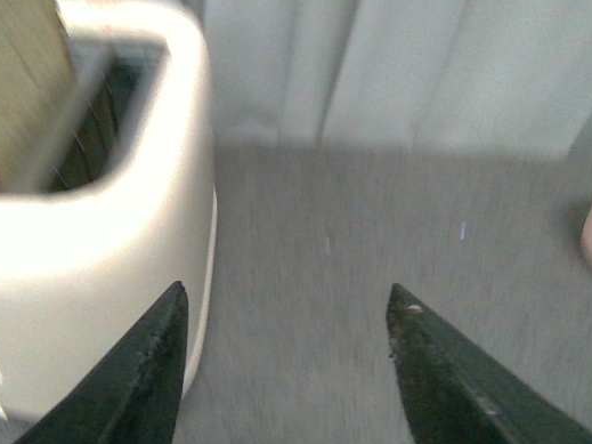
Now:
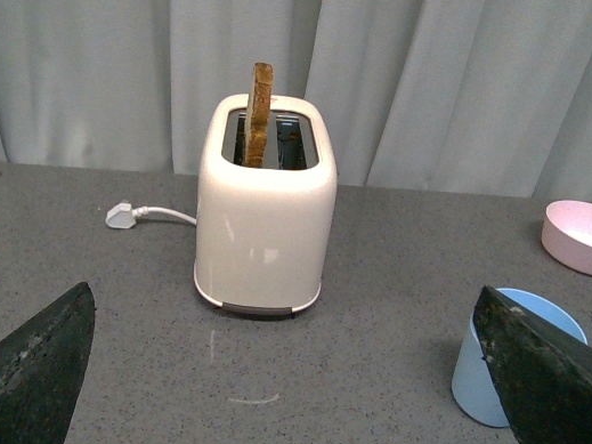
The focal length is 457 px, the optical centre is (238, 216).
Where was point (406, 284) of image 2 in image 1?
[355, 334]
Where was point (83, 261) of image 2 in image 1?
out of view
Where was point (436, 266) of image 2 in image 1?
hidden
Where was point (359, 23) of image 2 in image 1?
out of view
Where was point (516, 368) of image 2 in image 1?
on the gripper
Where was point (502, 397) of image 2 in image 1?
on the gripper
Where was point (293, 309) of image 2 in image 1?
hidden
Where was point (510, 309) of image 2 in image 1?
on the gripper
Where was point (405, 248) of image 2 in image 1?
[364, 258]
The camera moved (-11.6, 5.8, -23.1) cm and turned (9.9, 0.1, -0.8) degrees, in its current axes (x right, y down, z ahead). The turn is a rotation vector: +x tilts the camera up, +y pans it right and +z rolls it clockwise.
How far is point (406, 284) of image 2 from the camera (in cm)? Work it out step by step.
In image 1: (355, 334)
Lens distortion: small
Without the rotation = (355, 334) rotated by (-9.9, -0.1, 0.8) degrees = (359, 425)
Disparity in y = 425 − 284 = 141 px
Pixels from centre = 425 − 216 = 209 px
Depth = (focal length × move down − pixels from centre × move ahead) ÷ disparity = (457 × 5.8 − 209 × (-23.1)) ÷ 141 = (2650.6 − (-4827.9)) ÷ 141 = 7478.5 ÷ 141 = 53.0 cm
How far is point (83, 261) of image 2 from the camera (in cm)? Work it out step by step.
In image 1: out of view, so can't triangulate
Depth ≈ 54.0 cm
